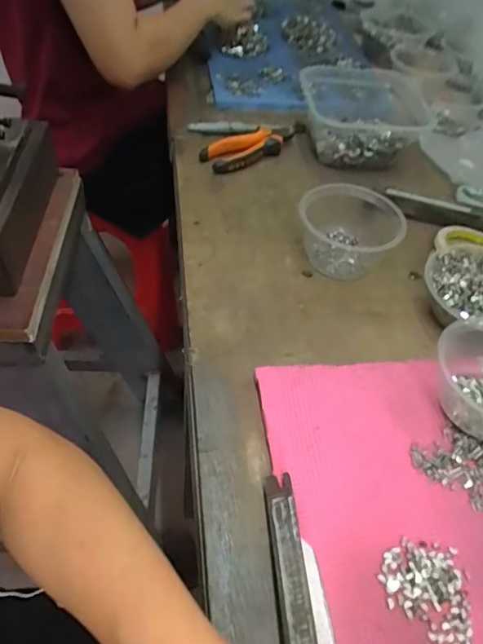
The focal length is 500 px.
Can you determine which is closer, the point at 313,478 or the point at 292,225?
the point at 313,478

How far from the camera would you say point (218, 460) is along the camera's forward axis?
15.95 inches

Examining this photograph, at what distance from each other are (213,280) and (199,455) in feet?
0.653

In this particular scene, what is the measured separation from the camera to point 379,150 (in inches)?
26.96

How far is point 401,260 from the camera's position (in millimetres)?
583

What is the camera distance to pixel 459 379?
46.0 centimetres

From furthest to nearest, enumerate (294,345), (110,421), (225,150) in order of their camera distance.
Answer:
(110,421), (225,150), (294,345)

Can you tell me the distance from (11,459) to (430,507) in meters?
0.307

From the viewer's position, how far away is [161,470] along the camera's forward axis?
0.983 metres

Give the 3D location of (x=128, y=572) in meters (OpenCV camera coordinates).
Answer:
(-0.065, 0.144, 0.284)

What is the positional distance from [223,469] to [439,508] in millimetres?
171

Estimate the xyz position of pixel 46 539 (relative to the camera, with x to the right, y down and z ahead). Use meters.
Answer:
(-0.114, 0.128, 0.291)

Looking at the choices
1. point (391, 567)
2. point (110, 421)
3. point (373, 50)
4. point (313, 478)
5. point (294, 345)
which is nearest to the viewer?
point (391, 567)

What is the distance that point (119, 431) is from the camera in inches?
44.40

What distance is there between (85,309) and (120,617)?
0.673 metres

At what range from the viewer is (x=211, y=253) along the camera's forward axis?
1.845ft

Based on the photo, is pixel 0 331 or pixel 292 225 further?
pixel 292 225

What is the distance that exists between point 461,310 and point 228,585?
32.7 centimetres

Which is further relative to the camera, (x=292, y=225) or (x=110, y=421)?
(x=110, y=421)

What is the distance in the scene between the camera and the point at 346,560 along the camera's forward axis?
0.357 m

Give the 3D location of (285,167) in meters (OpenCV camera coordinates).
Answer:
(0.065, -0.228, 0.730)

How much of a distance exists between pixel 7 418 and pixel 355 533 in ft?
0.857

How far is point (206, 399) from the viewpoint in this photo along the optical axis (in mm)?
445
